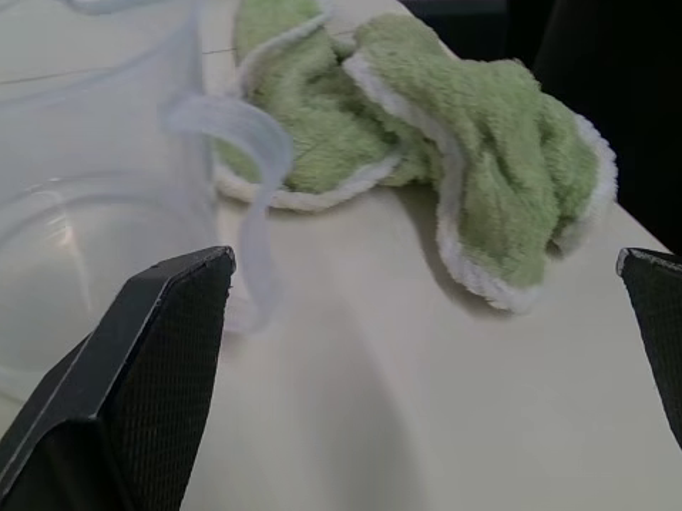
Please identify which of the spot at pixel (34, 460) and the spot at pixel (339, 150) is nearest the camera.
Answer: The spot at pixel (34, 460)
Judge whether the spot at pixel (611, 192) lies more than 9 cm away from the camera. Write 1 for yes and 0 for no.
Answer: 1
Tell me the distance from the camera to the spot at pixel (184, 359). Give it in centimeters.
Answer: Approx. 7.6 cm
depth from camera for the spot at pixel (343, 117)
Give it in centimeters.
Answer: Approx. 22.0 cm
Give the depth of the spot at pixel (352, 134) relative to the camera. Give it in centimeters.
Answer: Approx. 22.0 cm
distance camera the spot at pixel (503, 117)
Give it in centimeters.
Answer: Approx. 19.5 cm
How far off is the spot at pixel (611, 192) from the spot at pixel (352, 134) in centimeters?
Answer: Approx. 9.9 cm
